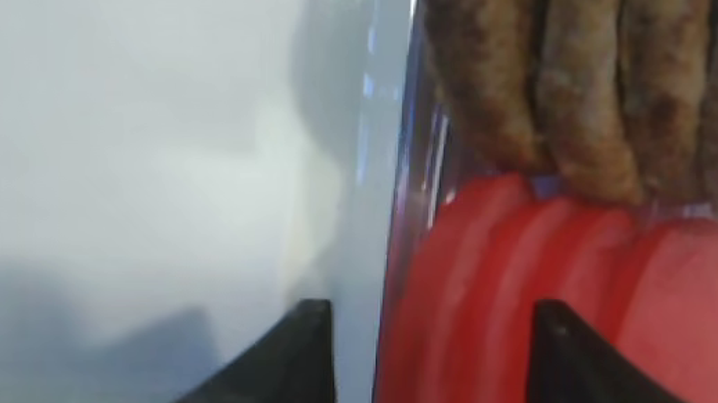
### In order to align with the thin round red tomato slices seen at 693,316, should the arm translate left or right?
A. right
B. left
A

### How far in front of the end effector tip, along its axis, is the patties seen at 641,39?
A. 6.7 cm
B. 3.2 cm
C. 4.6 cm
B

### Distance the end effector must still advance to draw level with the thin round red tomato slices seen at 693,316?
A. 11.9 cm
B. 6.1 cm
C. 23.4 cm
B

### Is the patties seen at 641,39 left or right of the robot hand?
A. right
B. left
A

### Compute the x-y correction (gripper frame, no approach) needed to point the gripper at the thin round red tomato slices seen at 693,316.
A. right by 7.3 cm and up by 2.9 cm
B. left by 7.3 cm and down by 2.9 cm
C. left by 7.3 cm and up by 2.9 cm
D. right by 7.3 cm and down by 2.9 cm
D

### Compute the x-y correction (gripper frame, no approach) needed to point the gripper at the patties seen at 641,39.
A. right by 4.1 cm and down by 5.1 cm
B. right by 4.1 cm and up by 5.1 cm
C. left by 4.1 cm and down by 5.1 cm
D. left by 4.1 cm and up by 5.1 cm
B

